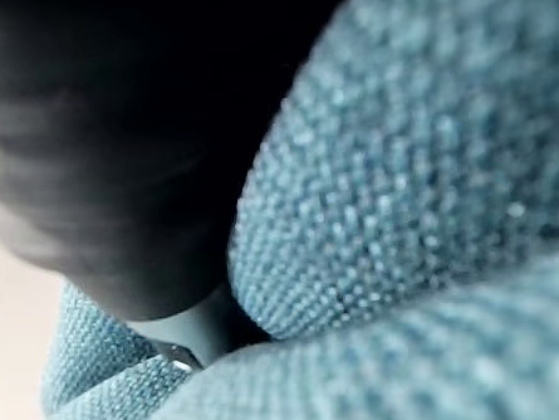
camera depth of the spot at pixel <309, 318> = 6 centimetres.
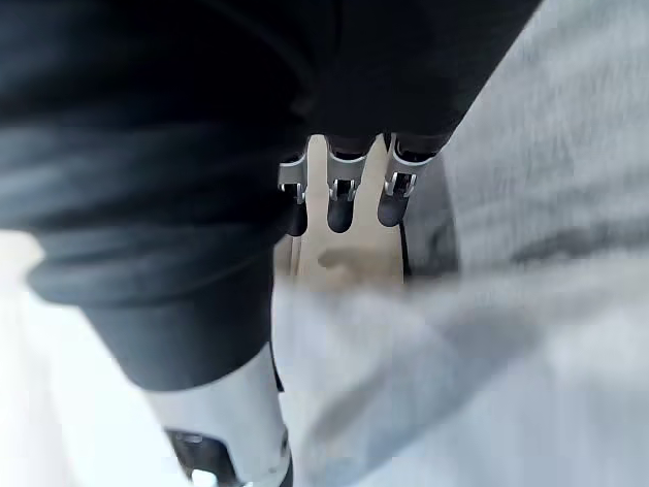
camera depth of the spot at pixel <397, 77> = 7 centimetres.
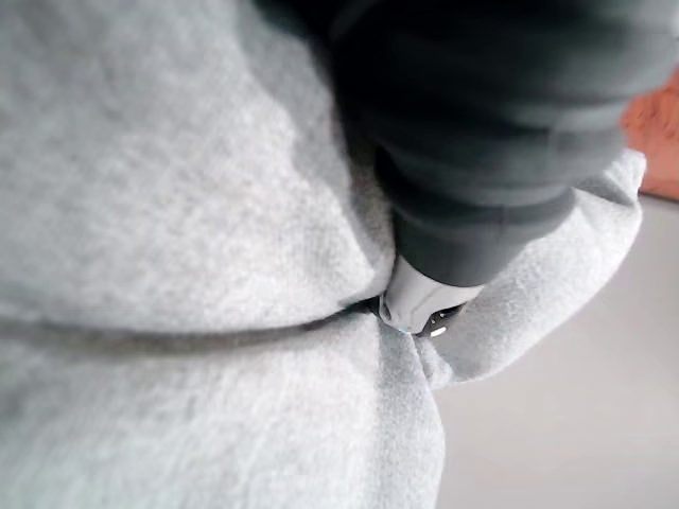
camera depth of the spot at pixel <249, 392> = 7 centimetres.
